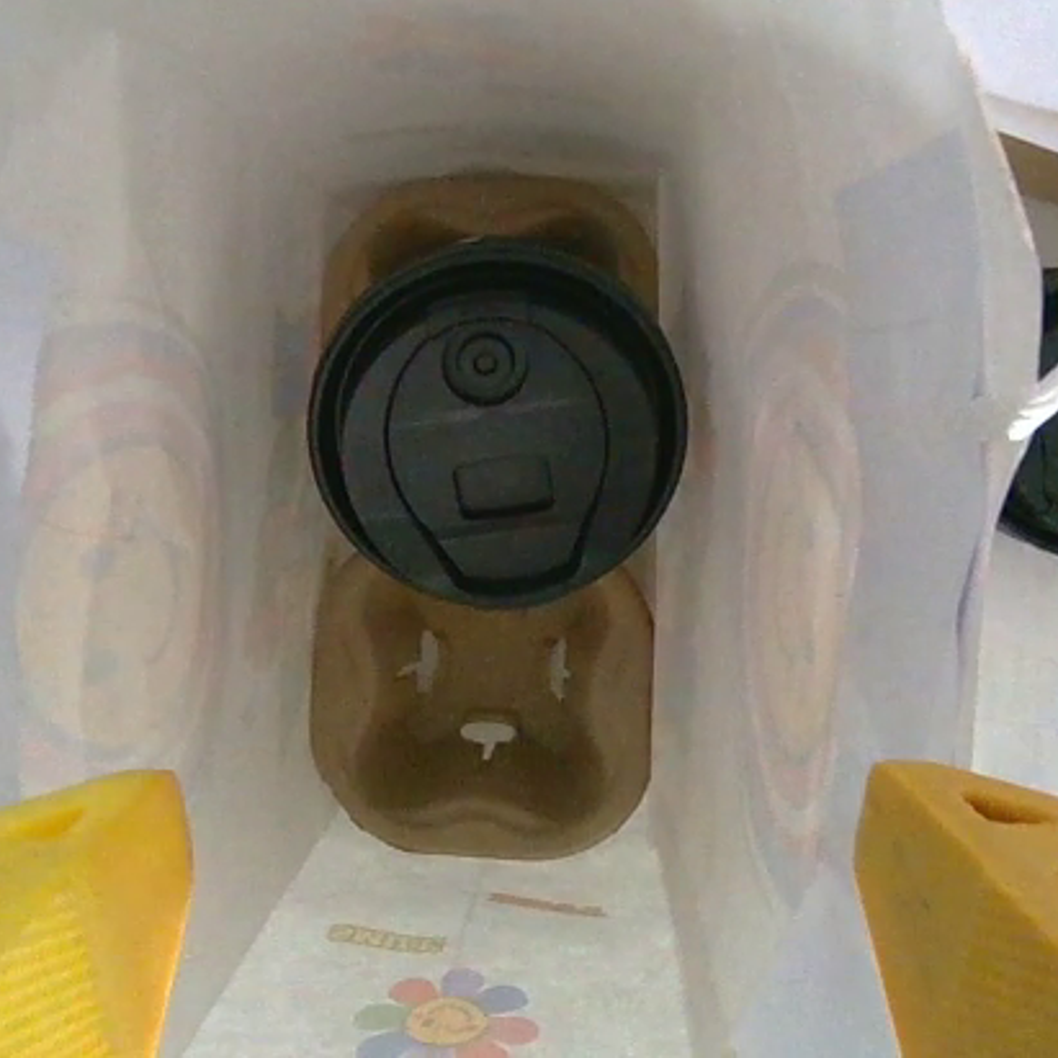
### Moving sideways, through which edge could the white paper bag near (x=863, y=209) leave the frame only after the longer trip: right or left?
Left.

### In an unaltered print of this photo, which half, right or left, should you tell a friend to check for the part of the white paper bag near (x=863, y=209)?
Right.

